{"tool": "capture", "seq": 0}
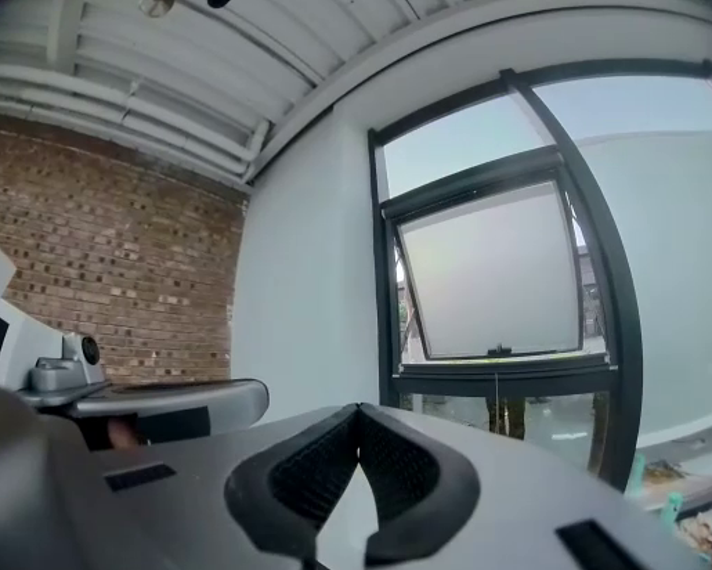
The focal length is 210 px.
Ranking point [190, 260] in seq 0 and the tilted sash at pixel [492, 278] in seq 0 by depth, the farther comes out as point [190, 260] in seq 0.
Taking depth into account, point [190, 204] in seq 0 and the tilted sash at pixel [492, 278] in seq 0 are 203.2cm apart.
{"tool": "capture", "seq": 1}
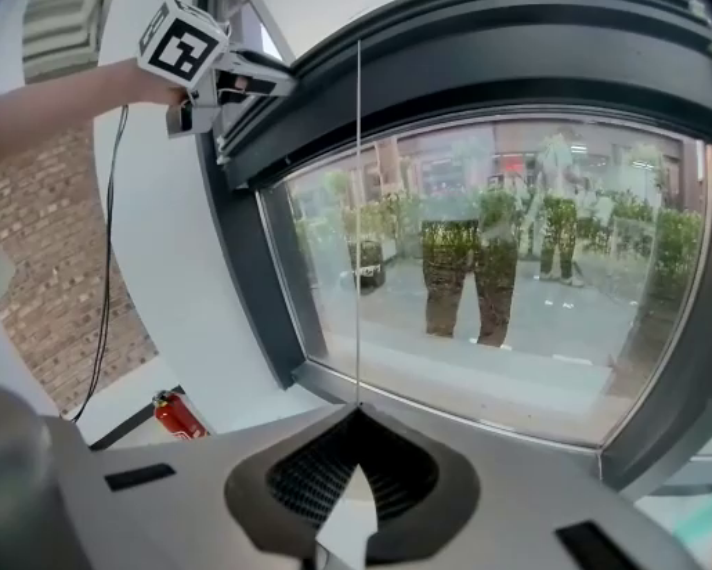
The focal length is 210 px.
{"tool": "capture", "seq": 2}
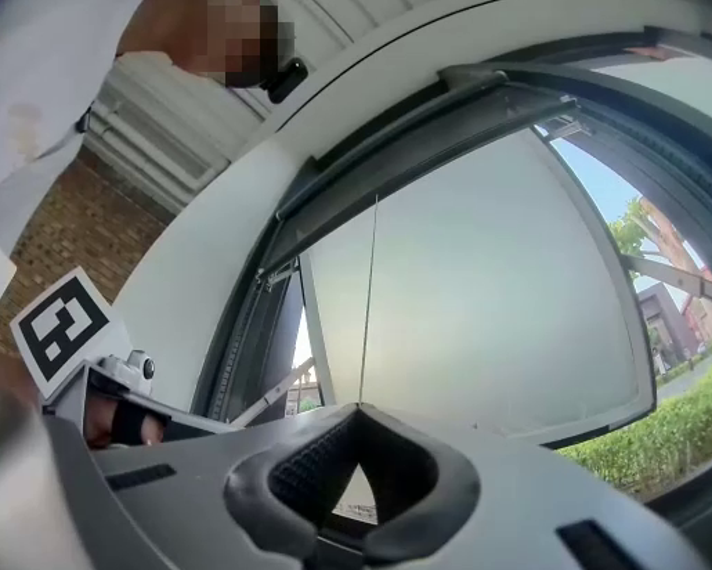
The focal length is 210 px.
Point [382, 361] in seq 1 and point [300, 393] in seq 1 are 30.0cm apart.
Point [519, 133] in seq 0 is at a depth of 75.9cm.
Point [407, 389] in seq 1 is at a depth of 48.9cm.
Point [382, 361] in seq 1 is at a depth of 54.4cm.
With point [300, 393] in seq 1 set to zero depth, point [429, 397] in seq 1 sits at -16.5cm.
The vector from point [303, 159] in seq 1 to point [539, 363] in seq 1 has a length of 59.2cm.
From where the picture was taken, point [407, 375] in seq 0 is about 81.1cm away.
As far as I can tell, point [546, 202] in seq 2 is 36.4cm from the camera.
